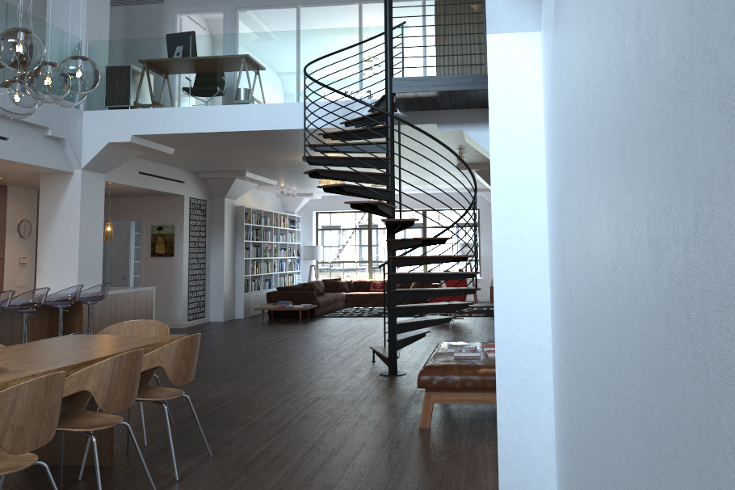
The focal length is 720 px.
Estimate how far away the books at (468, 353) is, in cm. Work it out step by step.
Endpoints: (453, 353), (480, 353)
Real size: about 23.3 cm
Size in pixels = 480 - 453 = 27 px
Depth = focal length * real size / size in pixels = 720 * 23.3 / 27 = 621.3 cm
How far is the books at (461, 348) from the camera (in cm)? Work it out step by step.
Endpoints: (447, 348), (476, 348)
Real size: about 26.2 cm
Size in pixels = 476 - 447 = 29 px
Depth = focal length * real size / size in pixels = 720 * 26.2 / 29 = 650.5 cm
